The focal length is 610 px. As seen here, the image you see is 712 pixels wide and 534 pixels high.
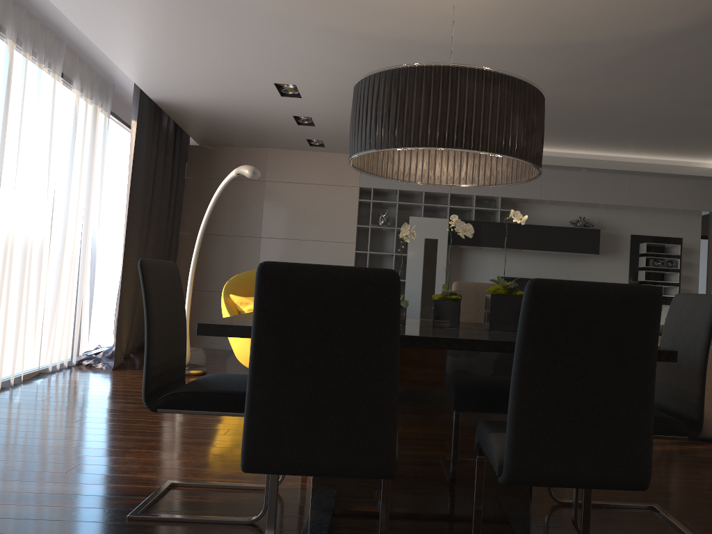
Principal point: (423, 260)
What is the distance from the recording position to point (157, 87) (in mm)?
5298

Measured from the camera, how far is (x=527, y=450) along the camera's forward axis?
5.35 ft

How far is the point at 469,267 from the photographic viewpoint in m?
7.98

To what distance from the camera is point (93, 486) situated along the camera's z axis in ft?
8.43

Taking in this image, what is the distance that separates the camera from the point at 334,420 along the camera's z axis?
1.60 meters

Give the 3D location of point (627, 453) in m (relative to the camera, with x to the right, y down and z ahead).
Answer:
(0.55, 0.52, 1.65)

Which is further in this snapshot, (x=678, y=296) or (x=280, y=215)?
(x=280, y=215)

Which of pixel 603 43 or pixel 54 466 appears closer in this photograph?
pixel 54 466

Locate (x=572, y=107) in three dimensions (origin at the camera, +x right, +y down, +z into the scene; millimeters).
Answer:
(1406, -1444, 5755)

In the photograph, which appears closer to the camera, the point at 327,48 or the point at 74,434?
the point at 74,434

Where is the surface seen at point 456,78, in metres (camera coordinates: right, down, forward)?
(0.12, -0.65, 2.17)

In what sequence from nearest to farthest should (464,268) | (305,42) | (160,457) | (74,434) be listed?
(160,457) → (74,434) → (305,42) → (464,268)

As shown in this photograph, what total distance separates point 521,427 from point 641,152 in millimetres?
6437

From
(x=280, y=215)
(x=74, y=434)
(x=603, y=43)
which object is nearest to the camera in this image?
(x=74, y=434)

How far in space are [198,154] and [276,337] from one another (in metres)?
6.68

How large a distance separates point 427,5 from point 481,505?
2644 millimetres

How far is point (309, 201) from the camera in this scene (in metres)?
7.52

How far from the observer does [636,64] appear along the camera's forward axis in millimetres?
4112

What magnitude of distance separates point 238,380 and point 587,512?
4.71 ft

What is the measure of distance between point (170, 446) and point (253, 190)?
4725 mm

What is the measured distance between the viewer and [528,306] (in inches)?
63.3

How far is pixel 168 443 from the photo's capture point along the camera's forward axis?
3.28 m

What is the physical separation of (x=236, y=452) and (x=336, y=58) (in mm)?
2727
